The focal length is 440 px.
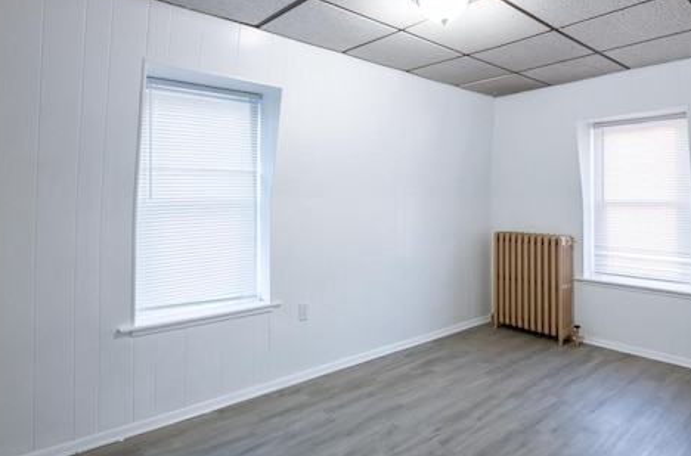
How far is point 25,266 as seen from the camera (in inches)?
97.4

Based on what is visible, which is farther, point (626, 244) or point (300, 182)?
point (626, 244)

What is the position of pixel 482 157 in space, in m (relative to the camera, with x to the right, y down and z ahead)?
(1.57, -0.81, 4.81)

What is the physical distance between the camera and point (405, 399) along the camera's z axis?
318 centimetres

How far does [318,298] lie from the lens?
3.61 m

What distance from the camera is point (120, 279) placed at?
2.76m

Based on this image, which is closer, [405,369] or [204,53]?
[204,53]

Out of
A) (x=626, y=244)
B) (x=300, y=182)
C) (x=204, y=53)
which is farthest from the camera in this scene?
(x=626, y=244)

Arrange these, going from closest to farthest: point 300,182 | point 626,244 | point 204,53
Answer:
point 204,53
point 300,182
point 626,244

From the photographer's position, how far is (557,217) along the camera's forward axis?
4.40 m

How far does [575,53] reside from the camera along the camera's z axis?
10.9 feet

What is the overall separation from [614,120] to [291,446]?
398 cm

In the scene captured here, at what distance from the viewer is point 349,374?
3667 mm

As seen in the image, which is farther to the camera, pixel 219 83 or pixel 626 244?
pixel 626 244

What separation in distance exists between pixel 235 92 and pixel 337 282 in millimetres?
1711

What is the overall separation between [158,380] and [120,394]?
21cm

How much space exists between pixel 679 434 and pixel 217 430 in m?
2.83

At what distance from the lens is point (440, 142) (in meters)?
4.34

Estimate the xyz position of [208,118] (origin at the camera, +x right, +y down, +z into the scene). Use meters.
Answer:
(-0.98, -0.80, 3.24)

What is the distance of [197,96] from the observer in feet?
10.4

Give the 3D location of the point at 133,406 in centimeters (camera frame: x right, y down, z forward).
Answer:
(-126, 107, 283)

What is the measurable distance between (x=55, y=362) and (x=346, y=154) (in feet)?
7.67

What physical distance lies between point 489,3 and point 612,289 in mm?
3049
